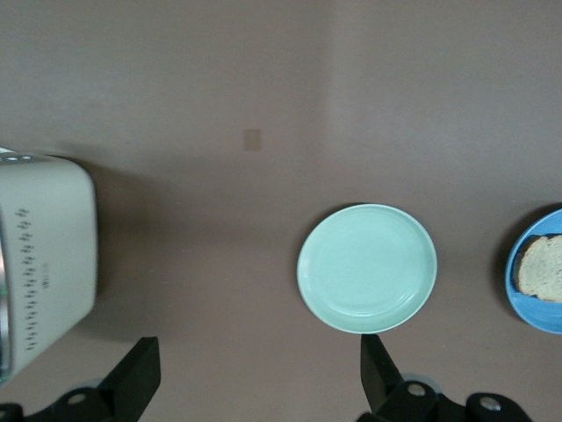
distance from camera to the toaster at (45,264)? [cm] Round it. approx. 39 centimetres
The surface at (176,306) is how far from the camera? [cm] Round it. approx. 53 centimetres
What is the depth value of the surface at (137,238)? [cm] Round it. approx. 51 centimetres
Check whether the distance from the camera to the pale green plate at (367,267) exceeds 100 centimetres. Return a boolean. false
